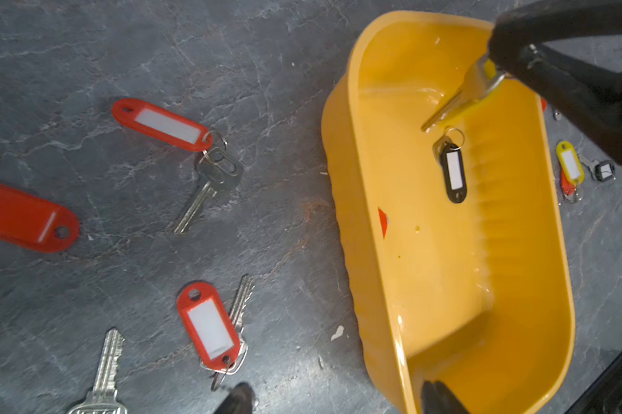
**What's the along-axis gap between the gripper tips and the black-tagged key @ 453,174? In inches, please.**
around 7.6 inches

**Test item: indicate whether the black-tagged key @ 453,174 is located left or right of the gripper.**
right

